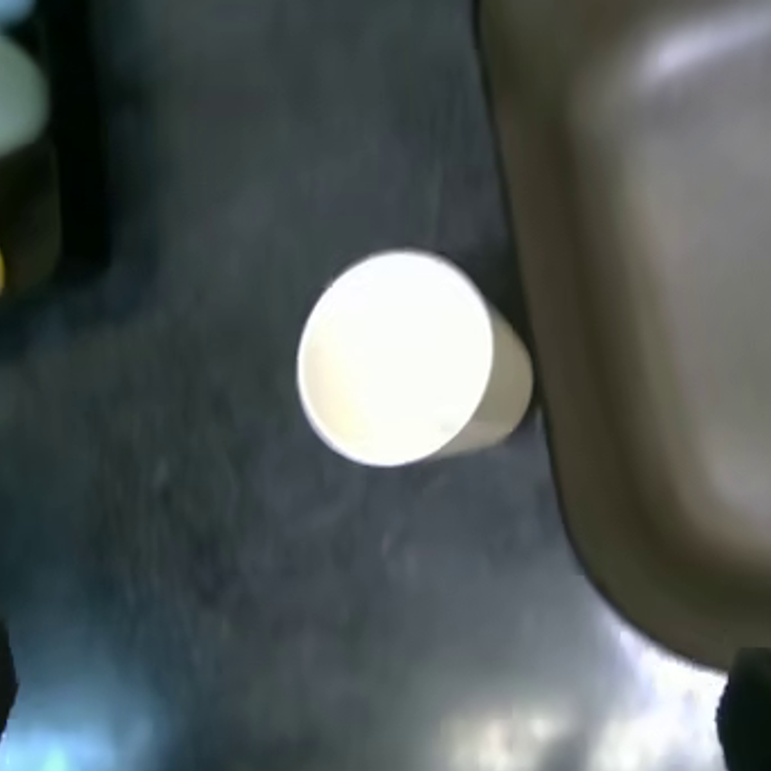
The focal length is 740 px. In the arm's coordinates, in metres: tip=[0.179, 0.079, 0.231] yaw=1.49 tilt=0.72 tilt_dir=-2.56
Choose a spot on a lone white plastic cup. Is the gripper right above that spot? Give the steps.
Lone white plastic cup: pixel (401, 358)
Going straight down, the gripper lands at: (679, 505)
Error right in the picture ≈ -0.072 m
Error up in the picture ≈ 0.063 m
Picture right, in the arm's axes = (cos(yaw), sin(yaw)) = (cos(1.49), sin(1.49)) = (0.081, 0.997)
Picture up, in the arm's axes = (-sin(yaw), cos(yaw)) = (-0.997, 0.081)
Move = error right * picture right + error up * picture up = -0.072 * (0.081, 0.997) + 0.063 * (-0.997, 0.081) = (-0.069, -0.067) m
New position = tip + move = (0.179, 0.079) + (-0.069, -0.067) = (0.110, 0.012) m
Length of the move = sqrt((-0.069)^2 + (-0.067)^2) = 0.096 m
Lined up (within 0.02 m)? 0.096 >= 0.02, so no
